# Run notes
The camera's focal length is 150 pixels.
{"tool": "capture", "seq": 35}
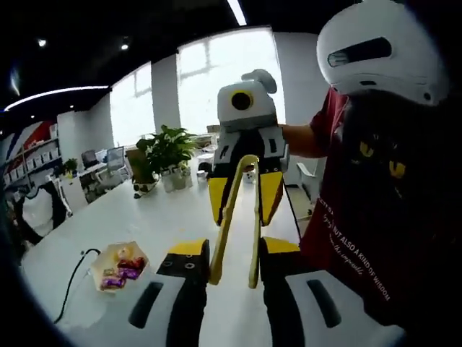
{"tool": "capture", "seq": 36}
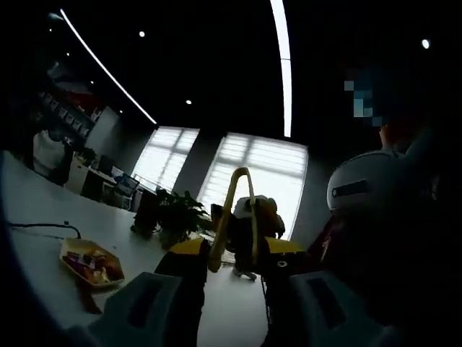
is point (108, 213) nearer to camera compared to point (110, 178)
Yes
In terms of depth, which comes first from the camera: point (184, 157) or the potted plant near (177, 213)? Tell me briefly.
Going with the potted plant near (177, 213).
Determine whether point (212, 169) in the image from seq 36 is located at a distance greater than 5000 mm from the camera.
No
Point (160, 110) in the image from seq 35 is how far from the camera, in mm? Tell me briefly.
I'd estimate 2387 mm.
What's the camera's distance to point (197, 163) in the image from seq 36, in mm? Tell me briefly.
Estimated at 2939 mm.
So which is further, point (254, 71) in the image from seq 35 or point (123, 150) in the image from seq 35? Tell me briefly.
Point (123, 150) in the image from seq 35 lies farther out.
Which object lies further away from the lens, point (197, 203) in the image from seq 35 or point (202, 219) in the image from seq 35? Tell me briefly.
Point (197, 203) in the image from seq 35, by depth.
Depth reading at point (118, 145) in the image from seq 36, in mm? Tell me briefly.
3821 mm from the camera.
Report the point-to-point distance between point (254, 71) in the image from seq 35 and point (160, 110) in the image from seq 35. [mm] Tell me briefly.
That's roughly 2795 mm.
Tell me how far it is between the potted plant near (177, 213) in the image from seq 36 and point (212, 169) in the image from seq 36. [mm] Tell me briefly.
Straight line: 2019 mm.
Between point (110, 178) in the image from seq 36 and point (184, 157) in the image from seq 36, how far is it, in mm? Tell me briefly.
About 1688 mm apart.
